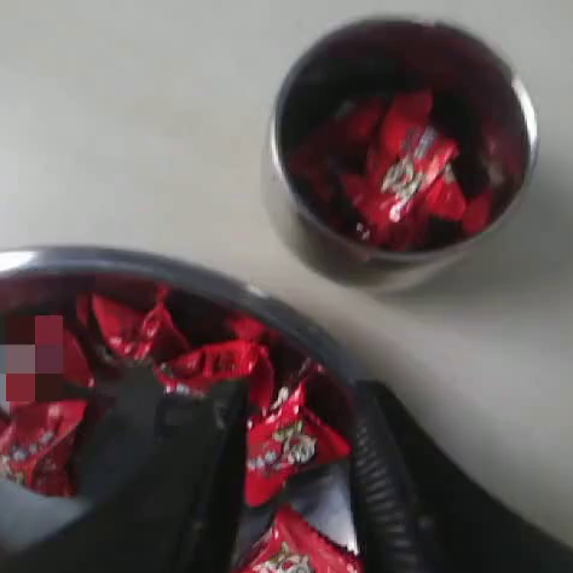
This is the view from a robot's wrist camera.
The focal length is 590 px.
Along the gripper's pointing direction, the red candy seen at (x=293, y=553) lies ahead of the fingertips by 4.4 cm.
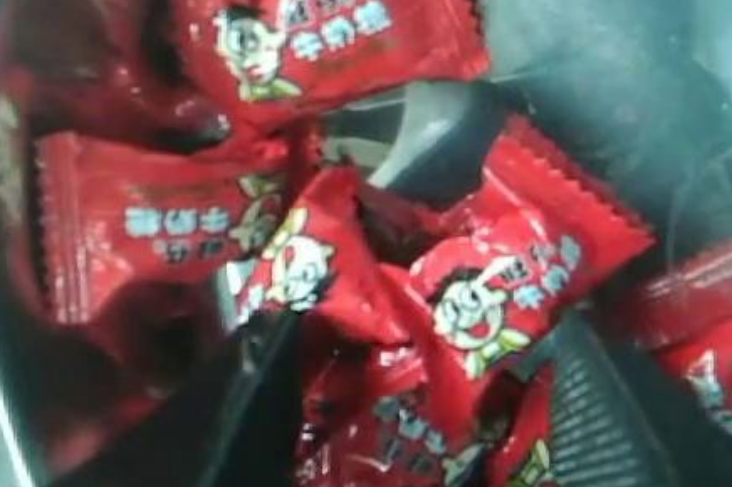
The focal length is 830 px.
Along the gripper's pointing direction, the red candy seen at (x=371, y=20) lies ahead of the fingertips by 1.1 cm.
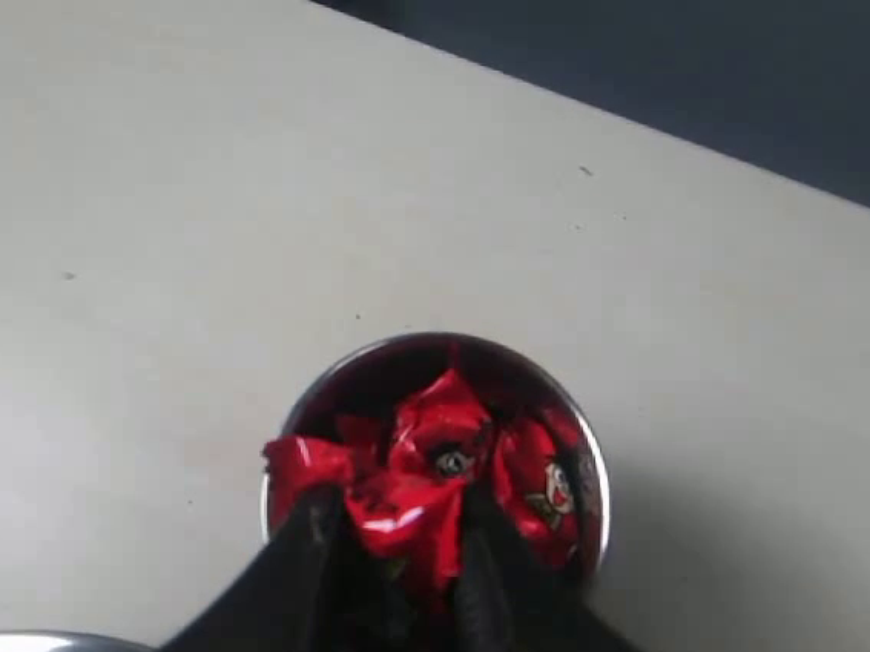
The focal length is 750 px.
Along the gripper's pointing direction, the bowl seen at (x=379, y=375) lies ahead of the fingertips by 3.8 cm.
